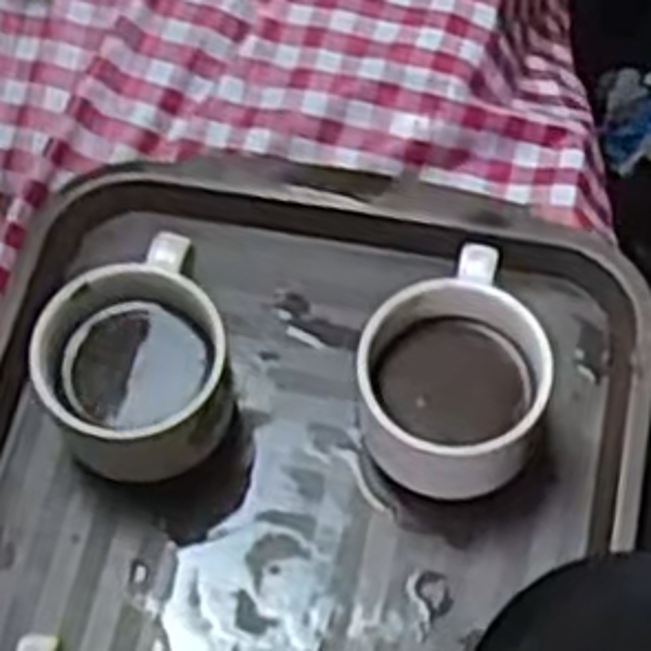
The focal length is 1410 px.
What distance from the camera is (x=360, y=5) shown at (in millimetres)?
710

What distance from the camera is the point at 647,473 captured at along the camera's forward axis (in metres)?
0.636

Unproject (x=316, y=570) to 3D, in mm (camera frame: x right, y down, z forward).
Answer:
(-4, 107, 606)

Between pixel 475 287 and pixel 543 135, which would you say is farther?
pixel 543 135

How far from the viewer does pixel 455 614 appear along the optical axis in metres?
0.596

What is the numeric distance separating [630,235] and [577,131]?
2.078ft

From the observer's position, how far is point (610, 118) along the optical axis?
53.46 inches

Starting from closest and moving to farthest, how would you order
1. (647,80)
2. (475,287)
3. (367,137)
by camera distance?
(475,287)
(367,137)
(647,80)

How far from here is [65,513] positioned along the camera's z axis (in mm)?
624

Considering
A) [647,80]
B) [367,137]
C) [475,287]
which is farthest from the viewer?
[647,80]

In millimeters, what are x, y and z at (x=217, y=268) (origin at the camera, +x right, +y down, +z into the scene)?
(-51, -27, 673)

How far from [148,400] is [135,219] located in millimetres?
111

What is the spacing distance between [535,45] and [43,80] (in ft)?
0.868

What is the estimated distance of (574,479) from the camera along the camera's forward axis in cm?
62.6

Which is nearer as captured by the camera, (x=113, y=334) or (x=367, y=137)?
(x=113, y=334)

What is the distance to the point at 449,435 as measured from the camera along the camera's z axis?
58.6 centimetres

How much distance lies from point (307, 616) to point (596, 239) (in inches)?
8.87

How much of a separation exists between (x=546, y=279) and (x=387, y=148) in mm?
100

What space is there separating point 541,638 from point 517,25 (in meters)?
0.370

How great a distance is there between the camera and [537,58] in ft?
2.506

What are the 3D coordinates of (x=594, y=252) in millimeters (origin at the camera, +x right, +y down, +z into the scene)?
(127, -34, 662)

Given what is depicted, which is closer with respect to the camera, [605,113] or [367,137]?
[367,137]

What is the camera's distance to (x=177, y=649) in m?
0.590
